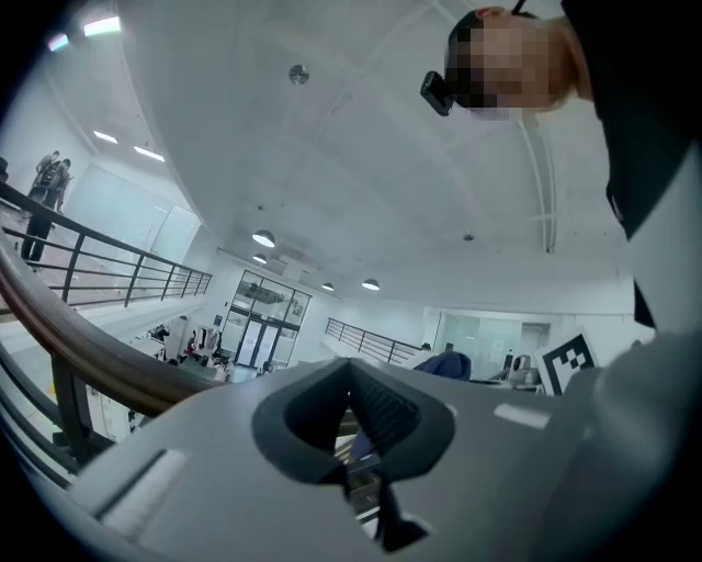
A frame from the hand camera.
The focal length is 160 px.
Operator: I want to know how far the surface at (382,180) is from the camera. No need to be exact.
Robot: Close to 8 ft.
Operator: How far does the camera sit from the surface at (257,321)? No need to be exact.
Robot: That's 22 ft.
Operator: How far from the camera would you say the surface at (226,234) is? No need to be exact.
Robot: I'd say 17 ft.
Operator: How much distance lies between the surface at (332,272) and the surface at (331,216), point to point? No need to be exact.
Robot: About 12 ft, straight-line.
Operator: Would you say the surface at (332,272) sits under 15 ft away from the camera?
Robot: No
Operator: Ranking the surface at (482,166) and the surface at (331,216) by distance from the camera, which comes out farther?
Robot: Looks like the surface at (331,216).
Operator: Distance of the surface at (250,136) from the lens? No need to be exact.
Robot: 7 ft or so.
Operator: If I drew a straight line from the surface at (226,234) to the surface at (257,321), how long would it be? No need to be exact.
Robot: 12 ft or so.
